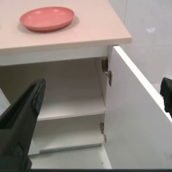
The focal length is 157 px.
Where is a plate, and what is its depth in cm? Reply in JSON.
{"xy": [47, 18], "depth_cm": 51.2}
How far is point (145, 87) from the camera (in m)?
0.314
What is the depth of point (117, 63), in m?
0.420
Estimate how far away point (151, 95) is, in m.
0.299
